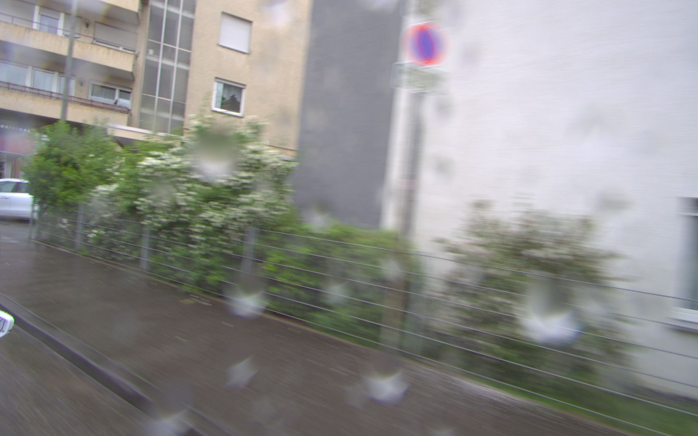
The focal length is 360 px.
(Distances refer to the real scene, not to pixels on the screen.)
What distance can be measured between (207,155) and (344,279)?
9.50 feet

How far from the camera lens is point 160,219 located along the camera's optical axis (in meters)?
5.97

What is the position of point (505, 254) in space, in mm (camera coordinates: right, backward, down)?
(1621, -3743, 273)

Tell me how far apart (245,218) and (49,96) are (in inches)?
684

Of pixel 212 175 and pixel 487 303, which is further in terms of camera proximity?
pixel 212 175

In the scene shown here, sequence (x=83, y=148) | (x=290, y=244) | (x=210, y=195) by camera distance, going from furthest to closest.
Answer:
(x=83, y=148)
(x=210, y=195)
(x=290, y=244)

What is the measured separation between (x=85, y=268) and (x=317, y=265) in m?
5.06

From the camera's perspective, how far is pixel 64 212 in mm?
8004

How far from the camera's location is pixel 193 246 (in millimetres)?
6015

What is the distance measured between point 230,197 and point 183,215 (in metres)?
1.09

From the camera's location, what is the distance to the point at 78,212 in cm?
791

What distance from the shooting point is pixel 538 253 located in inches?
141

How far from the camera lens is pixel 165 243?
6.21m

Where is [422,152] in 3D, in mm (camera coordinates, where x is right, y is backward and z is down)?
(1182, -5847, -1190)

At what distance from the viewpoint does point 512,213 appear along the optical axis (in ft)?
16.9

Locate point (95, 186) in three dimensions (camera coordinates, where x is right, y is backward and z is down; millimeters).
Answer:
(-5258, -7397, -815)

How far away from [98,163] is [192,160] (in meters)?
3.24

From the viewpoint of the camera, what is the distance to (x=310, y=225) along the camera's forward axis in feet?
18.6

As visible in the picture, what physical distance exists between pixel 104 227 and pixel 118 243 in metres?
0.79

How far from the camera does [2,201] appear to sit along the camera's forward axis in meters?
12.2

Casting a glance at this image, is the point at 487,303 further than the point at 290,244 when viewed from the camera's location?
No

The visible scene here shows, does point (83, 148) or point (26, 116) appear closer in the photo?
point (83, 148)

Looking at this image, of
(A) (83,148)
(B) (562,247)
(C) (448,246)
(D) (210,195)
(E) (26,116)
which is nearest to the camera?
(B) (562,247)
